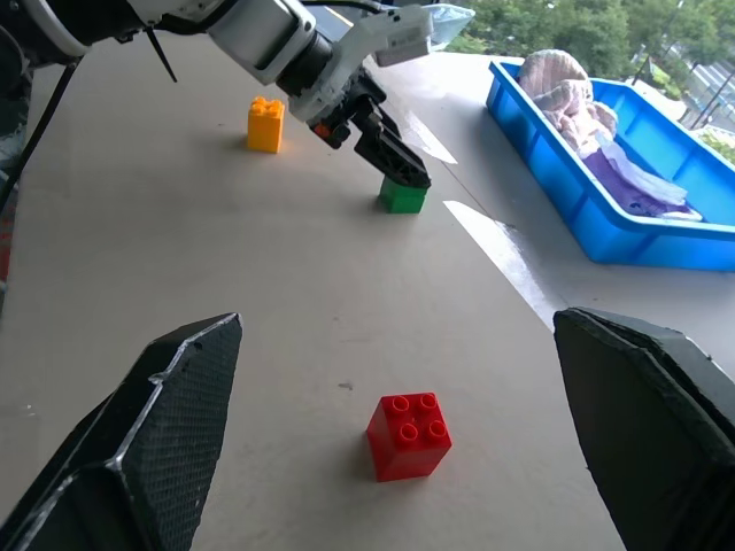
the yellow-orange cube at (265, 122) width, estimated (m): 0.030
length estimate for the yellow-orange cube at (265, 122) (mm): 46
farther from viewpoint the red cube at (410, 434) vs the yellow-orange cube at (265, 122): yellow-orange cube
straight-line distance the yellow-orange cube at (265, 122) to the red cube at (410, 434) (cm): 30.2
